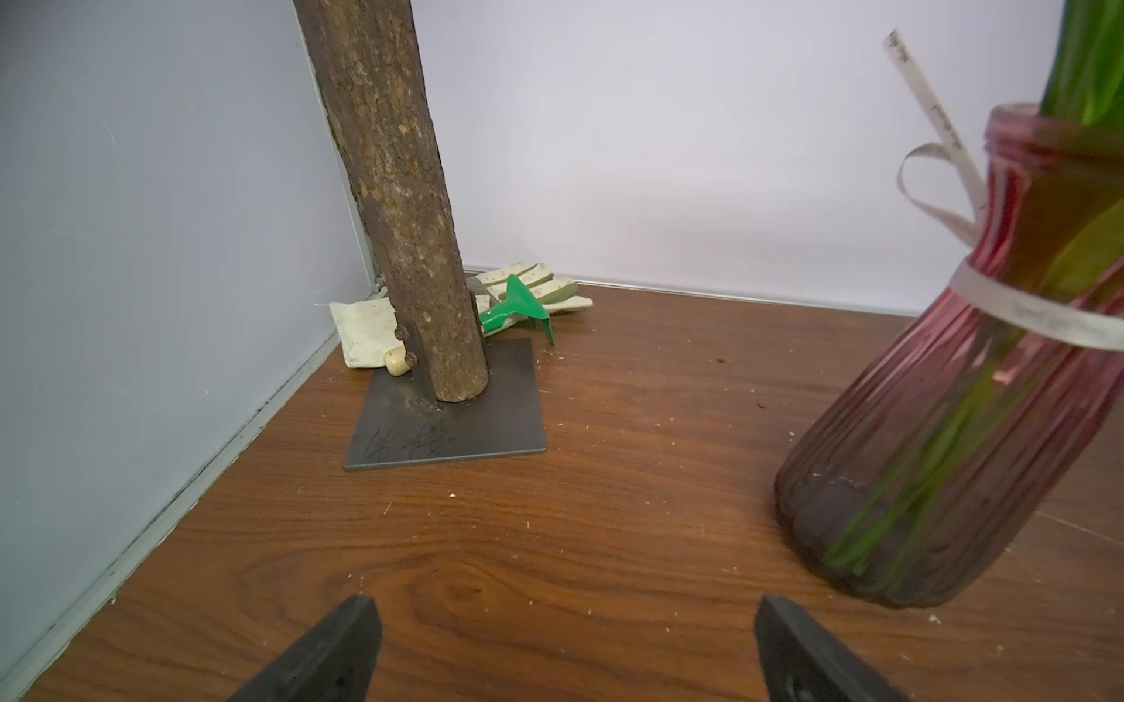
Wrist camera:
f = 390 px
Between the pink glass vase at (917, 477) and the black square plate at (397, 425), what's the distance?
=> 0.322 m
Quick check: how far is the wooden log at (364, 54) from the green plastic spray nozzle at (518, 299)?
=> 0.221 m
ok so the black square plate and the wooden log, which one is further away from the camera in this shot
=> the black square plate
